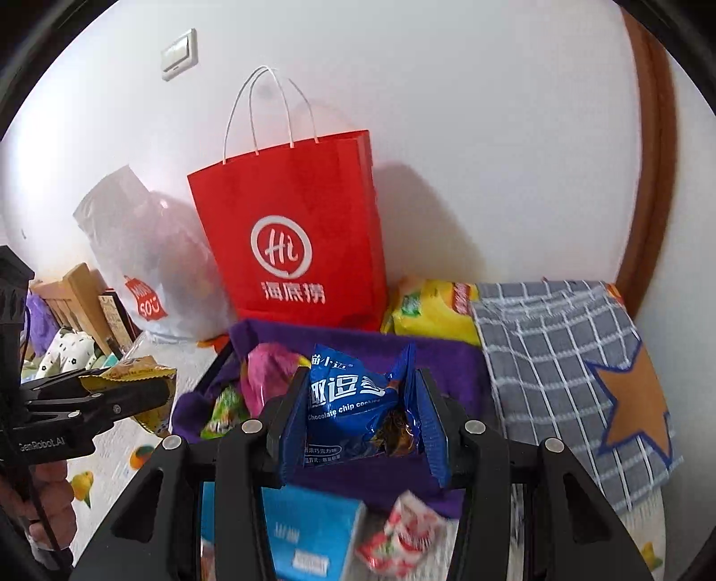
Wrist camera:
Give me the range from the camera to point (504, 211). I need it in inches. around 14.2 inches
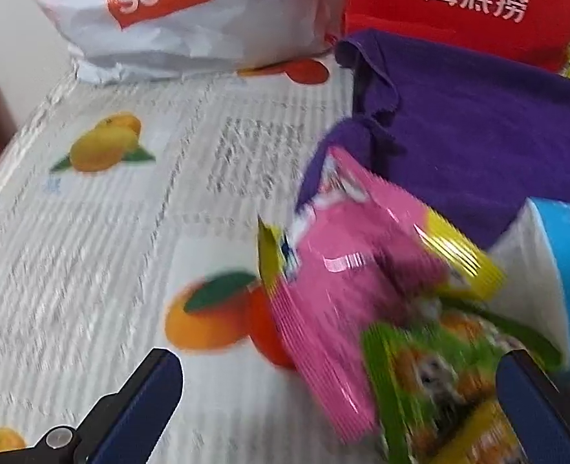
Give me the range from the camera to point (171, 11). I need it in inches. around 10.8 inches
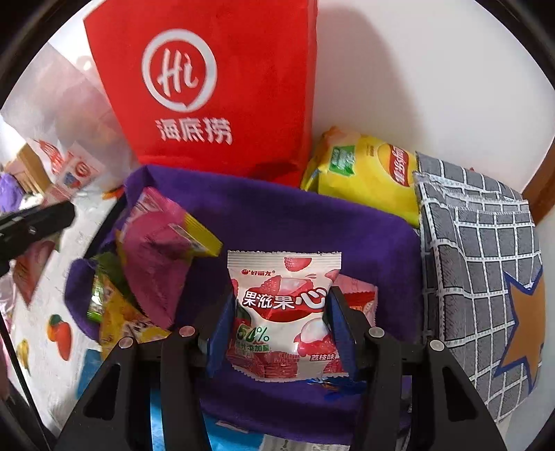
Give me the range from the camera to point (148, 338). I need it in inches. around 4.5 inches
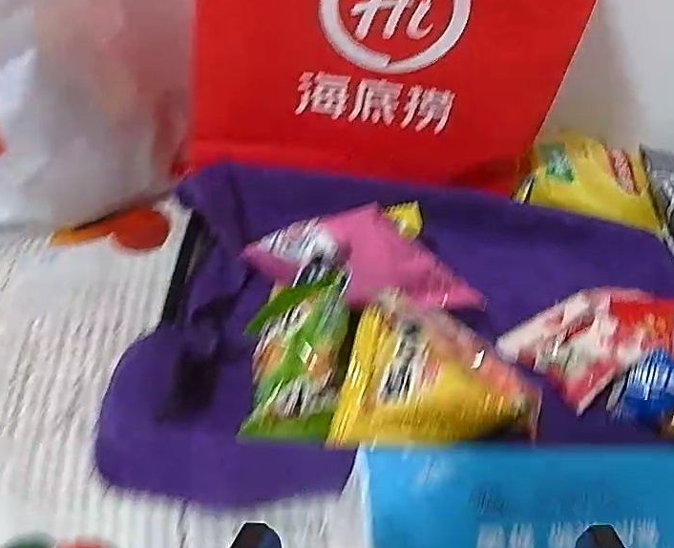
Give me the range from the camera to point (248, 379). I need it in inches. around 11.6 inches
